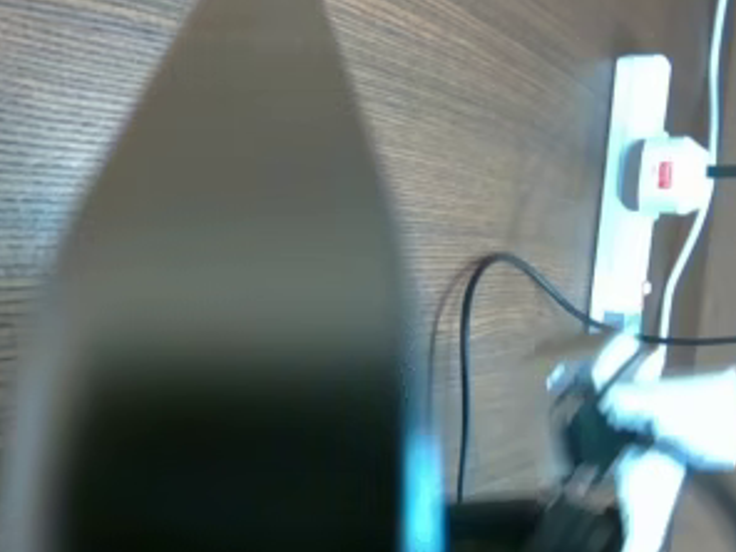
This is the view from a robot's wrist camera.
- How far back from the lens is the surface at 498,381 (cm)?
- 44.9 centimetres
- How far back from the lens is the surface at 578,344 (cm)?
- 56.3 centimetres
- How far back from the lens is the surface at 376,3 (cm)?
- 31.1 centimetres
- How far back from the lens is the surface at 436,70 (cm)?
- 35.7 centimetres
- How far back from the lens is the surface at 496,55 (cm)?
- 40.6 centimetres
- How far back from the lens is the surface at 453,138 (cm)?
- 37.7 centimetres
